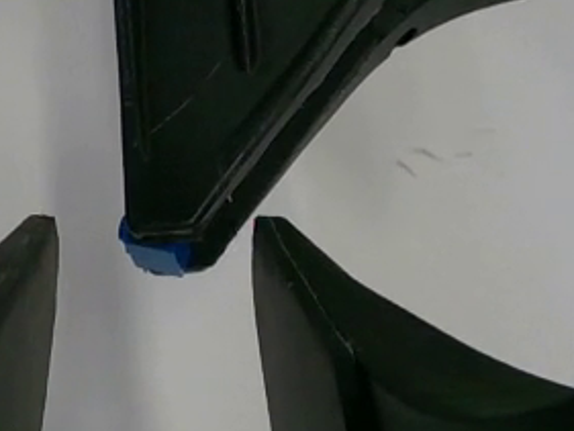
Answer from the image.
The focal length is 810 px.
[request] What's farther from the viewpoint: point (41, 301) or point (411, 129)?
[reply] Point (411, 129)
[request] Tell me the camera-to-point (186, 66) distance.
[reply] 14.7 centimetres
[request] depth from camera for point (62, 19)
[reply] 44.0 centimetres
